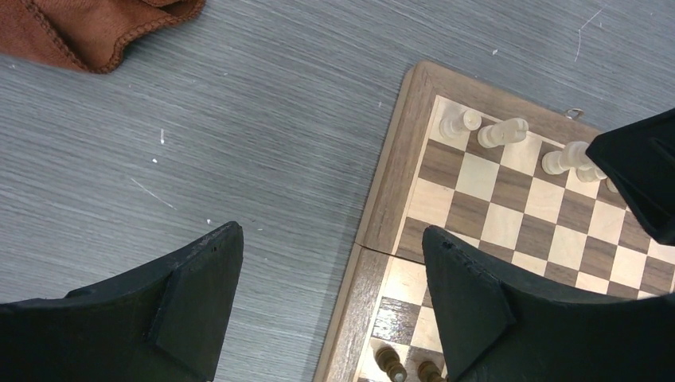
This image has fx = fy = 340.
If I'm looking through this camera, how far away is the grey table at (239, 119)? Measure in cm. Return JSON. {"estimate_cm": 25.0}
If I'm looking through this camera, how far away is the point at (388, 348)? Measure in cm. Return JSON. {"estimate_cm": 24.2}
If I'm looking through this camera, how far away is the point at (611, 157)? Measure in cm. Return JSON. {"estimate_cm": 17.2}
If I'm looking through this camera, how far away is the point at (608, 164)? Measure in cm. Return JSON. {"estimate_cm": 17.4}
If I'm looking through this camera, how far away is the point at (431, 278)? Measure in cm. Return JSON. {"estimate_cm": 13.4}
If I'm looking through this camera, how far away is the point at (322, 122)? Measure in cm. Return JSON. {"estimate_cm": 26.1}
Need depth of the point at (341, 309) from the camera. Measure in cm. Return JSON. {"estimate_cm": 24.4}
Work out how far the point at (611, 157) is from the point at (388, 348). Measure in cm. Return JSON. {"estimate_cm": 17.9}
